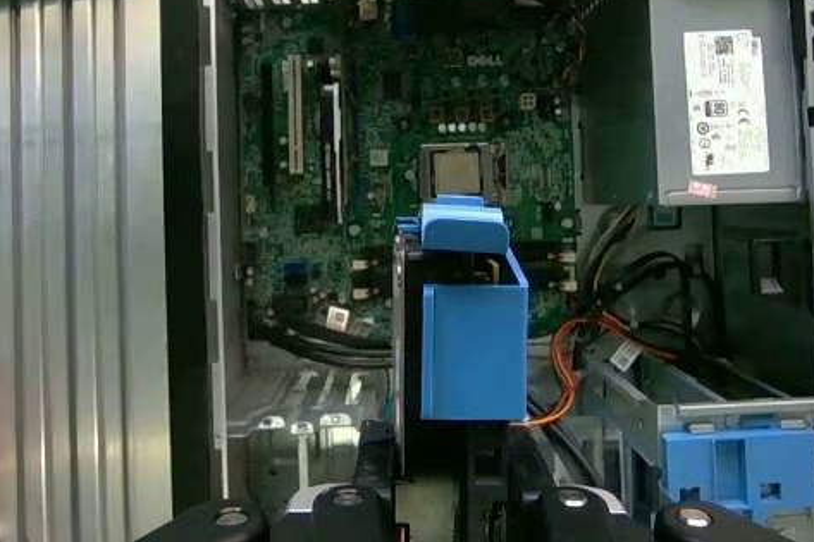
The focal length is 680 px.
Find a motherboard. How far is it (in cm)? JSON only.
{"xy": [384, 102], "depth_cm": 50.2}
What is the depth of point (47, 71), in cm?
51.5
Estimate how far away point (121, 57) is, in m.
0.515
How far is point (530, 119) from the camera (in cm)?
50.4
